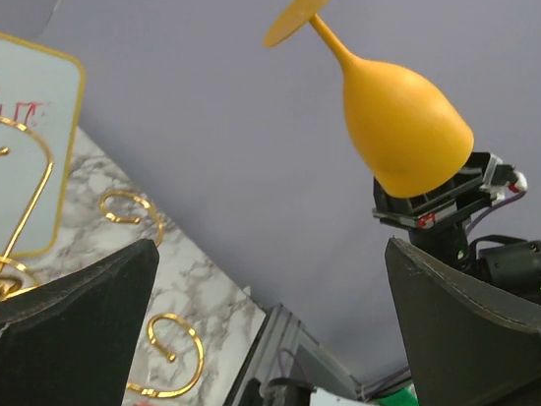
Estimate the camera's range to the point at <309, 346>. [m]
Approx. 0.881 metres
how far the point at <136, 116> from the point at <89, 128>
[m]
Approx. 0.108 metres
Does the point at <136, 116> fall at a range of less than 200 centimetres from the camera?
Yes
